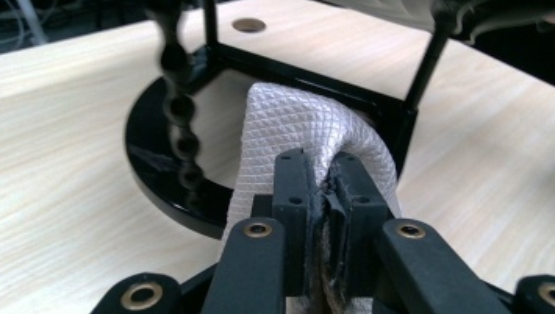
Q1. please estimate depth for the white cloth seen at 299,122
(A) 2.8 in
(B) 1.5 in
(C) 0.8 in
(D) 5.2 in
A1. D

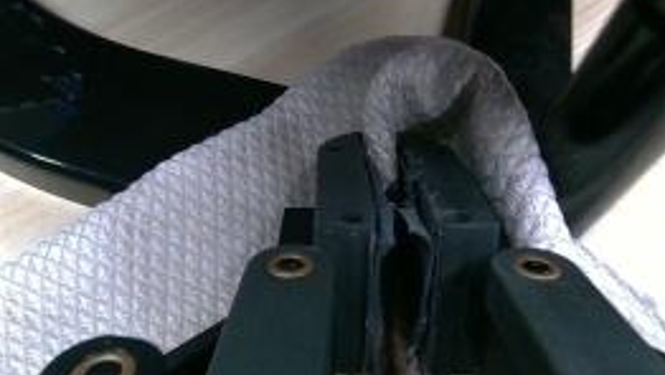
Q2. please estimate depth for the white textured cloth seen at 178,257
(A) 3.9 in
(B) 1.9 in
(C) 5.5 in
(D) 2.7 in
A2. A

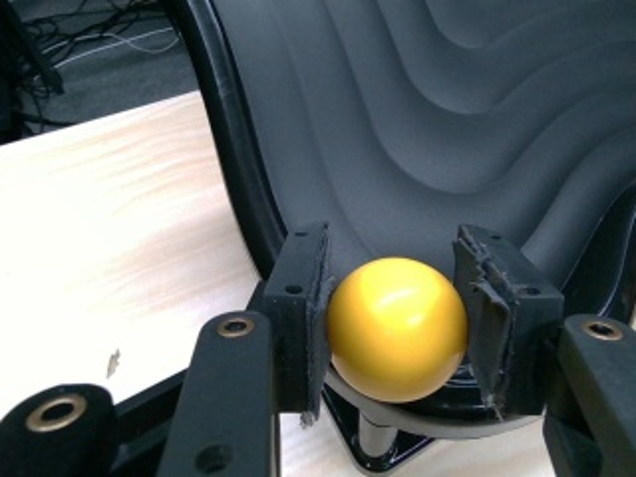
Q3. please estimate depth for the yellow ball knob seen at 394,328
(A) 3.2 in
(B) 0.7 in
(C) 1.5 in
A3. A

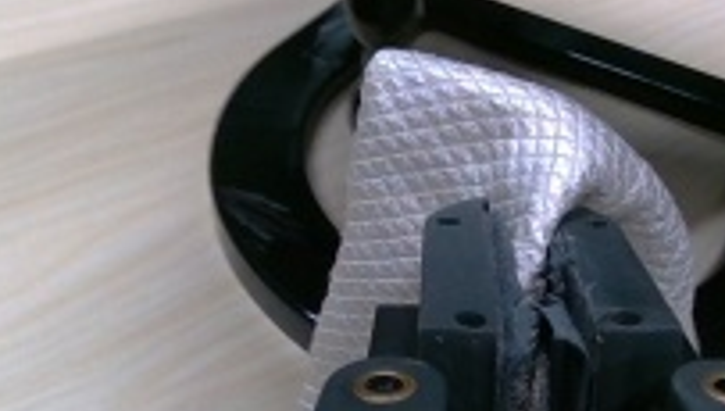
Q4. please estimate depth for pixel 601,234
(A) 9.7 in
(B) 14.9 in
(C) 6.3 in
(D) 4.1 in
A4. D

